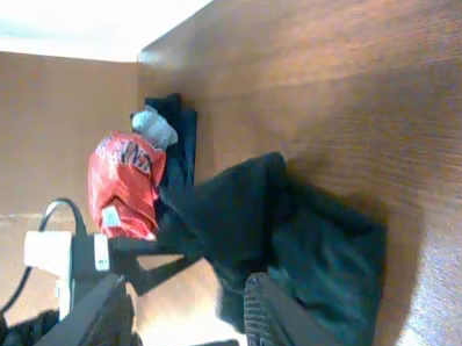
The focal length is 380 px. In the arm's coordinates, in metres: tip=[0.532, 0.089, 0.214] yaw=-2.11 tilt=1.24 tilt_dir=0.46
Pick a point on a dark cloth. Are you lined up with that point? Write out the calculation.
Dark cloth: at (255, 220)
Spot straight below the gripper: right of the image
Offset right in the image: about -0.231 m
Offset up in the image: about 0.018 m
Image right, in the arm's axes = (cos(yaw), sin(yaw)) = (cos(-2.11), sin(-2.11)) = (-0.513, -0.858)
Image up, in the arm's axes = (-sin(yaw), cos(yaw)) = (0.858, -0.513)
Move = offset right * image right + offset up * image up = -0.231 * (-0.513, -0.858) + 0.018 * (0.858, -0.513) = (0.134, 0.189) m
Target = tip + move = (0.532, 0.089) + (0.134, 0.189) = (0.666, 0.278) m
Distance to move = sqrt(0.134^2 + 0.189^2) = 0.232 m
Lined up (within 0.02 m)? 0.232 >= 0.02, so no
